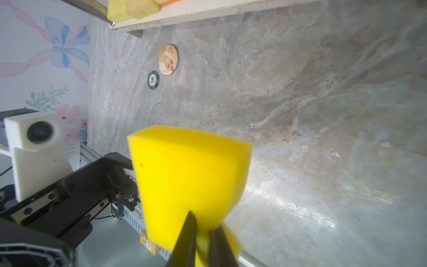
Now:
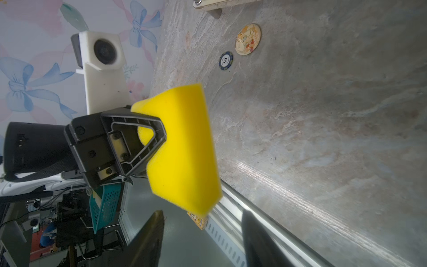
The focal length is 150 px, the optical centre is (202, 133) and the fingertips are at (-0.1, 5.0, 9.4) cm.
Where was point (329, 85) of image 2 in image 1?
[234, 101]
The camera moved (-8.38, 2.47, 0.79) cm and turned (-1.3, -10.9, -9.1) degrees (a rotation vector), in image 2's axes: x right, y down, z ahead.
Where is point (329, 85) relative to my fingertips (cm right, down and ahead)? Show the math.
Same point in image 1: (234, 101)
Lens distortion: small
Corrected for the turn = (234, 101) rotated by (1.3, 10.9, 9.1) degrees = (271, 103)
Disparity in x = 271 - 329 = -58 px
Pixels from centre = 271 - 202 = 69 px
Depth = (focal length · move right - pixels from centre · move ahead) / disparity = (150 · (-8.38) - 69 · 0.79) / (-58) = (-1257 - 54.51) / (-58) = -1311.51 / (-58) = 22.6 cm
Right of the camera ≈ 19.4 cm
Down from the camera ≈ -6.8 cm
Offset = (right, down, depth) - fingertips = (19.4, -6.8, 22.6) - (-0.1, 5.0, 9.4) = (19.5, -11.8, 13.2) cm
Between the fingers? no
